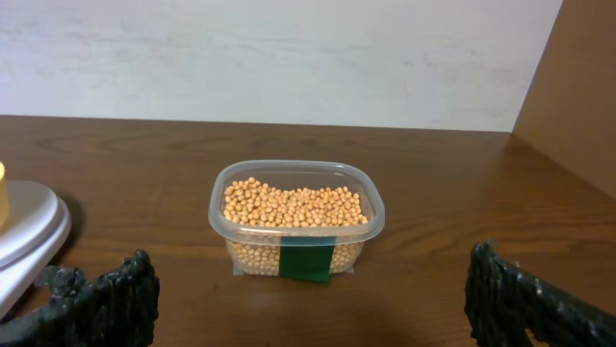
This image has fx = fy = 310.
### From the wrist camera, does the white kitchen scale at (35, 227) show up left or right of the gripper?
Left

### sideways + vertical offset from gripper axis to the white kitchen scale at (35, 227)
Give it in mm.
244 mm left, 90 mm down

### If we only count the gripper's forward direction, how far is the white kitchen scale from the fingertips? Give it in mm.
159 mm

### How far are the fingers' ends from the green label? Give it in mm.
188 mm

